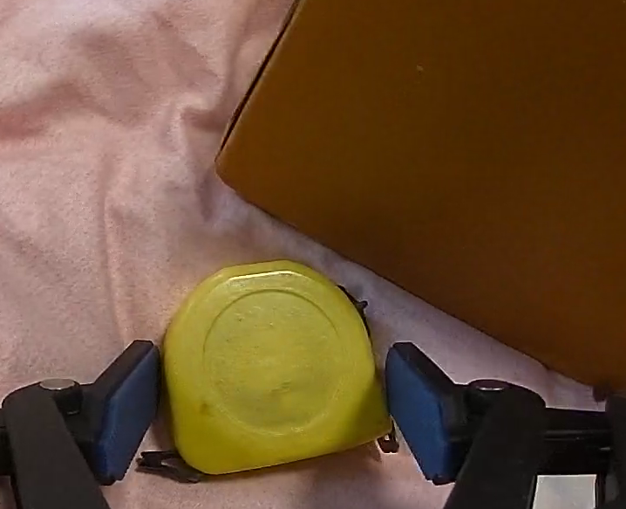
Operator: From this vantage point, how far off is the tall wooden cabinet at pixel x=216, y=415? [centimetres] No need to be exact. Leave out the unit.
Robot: tall wooden cabinet not found
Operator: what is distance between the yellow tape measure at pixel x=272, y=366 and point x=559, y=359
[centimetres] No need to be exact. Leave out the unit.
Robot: 9
